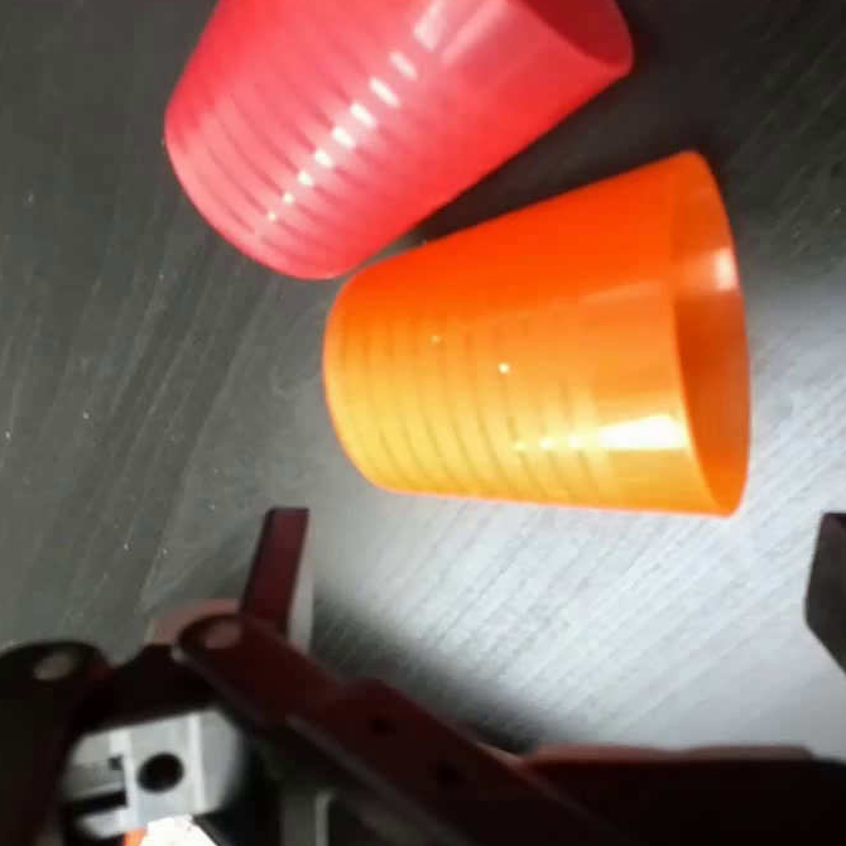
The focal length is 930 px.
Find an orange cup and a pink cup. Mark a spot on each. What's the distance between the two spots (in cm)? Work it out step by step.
Orange cup: pixel (522, 366), depth ≈ 17.7 cm
Pink cup: pixel (369, 124), depth ≈ 18.0 cm
Offset in the image plane ≈ 5.6 cm
Depth offset = 18.0 - 17.7 = 0.3 cm
Straight-line distance = √(offset in the image plane² + depth offset²) = √(5.6² + 0.3²) = 5.6 cm
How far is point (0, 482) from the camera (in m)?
0.34
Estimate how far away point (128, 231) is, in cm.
28.0
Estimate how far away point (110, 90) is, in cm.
26.4
